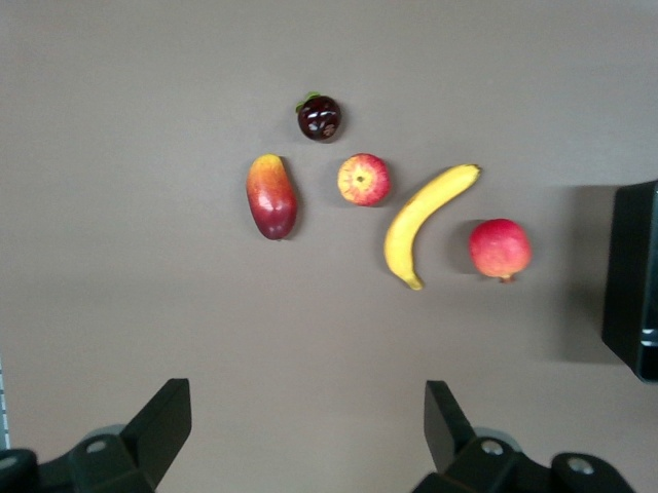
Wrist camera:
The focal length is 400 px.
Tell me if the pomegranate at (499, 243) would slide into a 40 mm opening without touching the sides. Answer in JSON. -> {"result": false}
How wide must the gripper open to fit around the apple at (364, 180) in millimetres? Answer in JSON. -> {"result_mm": 67}
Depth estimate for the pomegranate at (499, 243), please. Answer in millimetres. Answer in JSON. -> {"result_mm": 499}
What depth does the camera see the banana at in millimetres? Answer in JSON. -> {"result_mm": 529}
